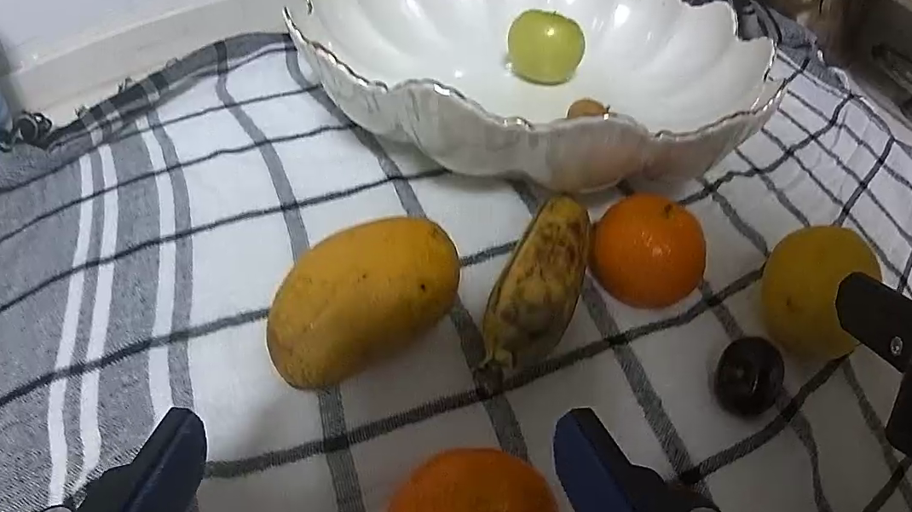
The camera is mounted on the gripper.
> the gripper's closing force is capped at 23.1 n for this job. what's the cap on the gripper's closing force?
it's capped at 23.1 n.
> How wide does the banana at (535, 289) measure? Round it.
around 3 cm
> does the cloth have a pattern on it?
yes, it has a pattern of lines and stripes.
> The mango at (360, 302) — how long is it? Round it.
around 7 cm
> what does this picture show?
it shows assorted fruit on a checked cloth in front of a white wavy-edged bowl, seen from a gripper's camera.
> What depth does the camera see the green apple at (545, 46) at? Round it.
around 28 cm
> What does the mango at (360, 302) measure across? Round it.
around 5 cm
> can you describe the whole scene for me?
several pieces of fruit are spread out on a white and grey cloth with dark checked lines, including a yellow mango, a spotty banana and some orange citrus. behind them is a shiny white bowl with a wavy rim and a green fruit inside. dark gripper parts poke in at the edges of the view.
